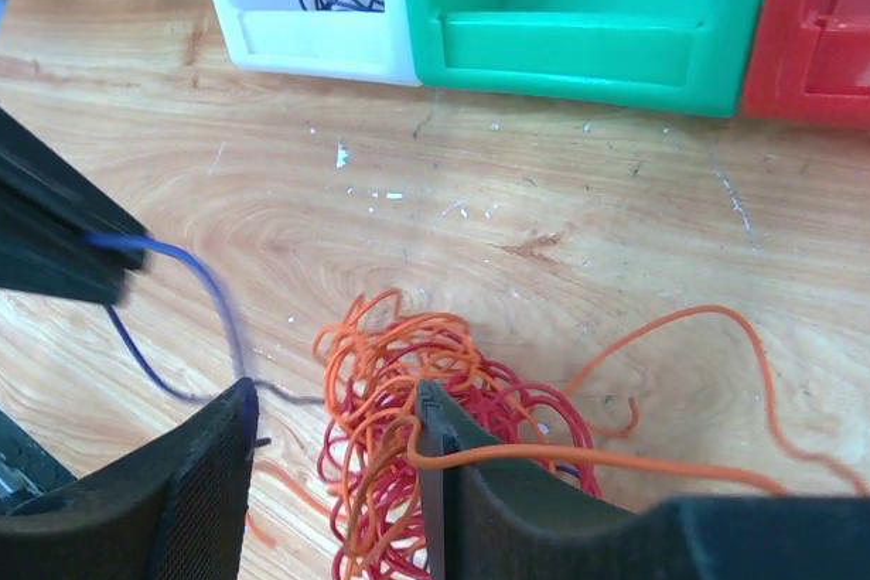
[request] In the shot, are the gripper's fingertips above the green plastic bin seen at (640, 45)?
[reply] No
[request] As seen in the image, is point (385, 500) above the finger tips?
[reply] No
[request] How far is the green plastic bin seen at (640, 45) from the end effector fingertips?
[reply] ~5.9 inches
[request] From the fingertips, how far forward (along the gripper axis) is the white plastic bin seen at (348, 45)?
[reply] ~7.3 inches
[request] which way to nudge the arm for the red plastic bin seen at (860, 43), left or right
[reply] Right
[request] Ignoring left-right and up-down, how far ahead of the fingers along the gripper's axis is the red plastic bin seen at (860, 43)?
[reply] ~3.1 inches
